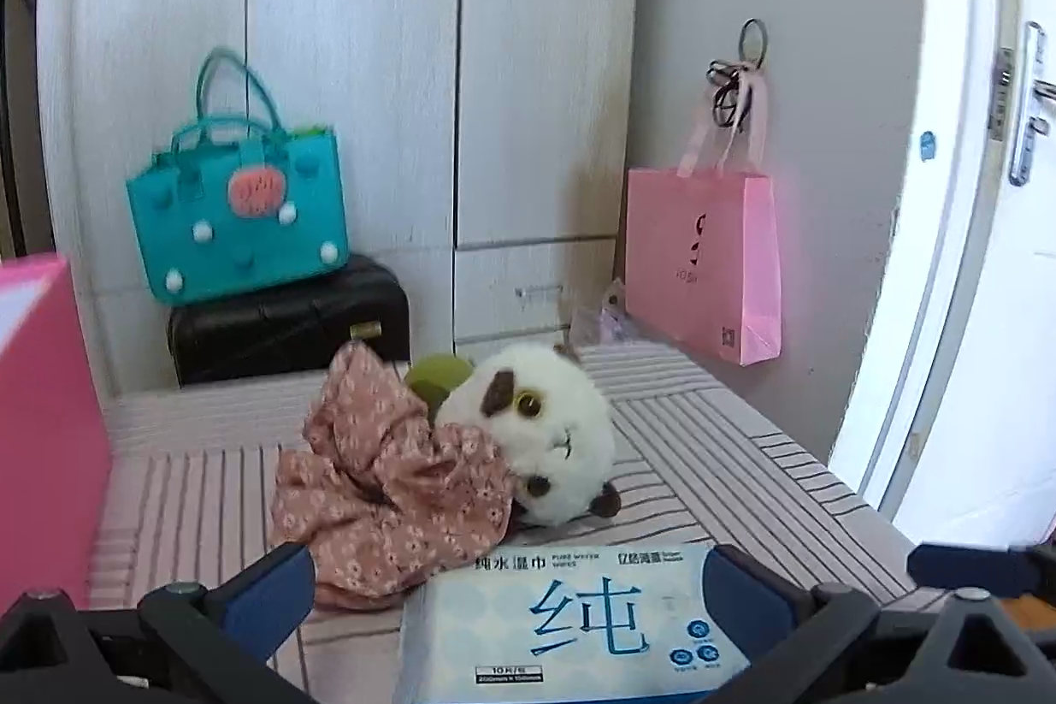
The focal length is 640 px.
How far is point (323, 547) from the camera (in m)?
0.228
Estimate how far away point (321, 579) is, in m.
0.210
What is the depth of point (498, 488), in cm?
23.9
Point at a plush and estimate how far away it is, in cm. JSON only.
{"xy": [542, 431], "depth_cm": 24.0}
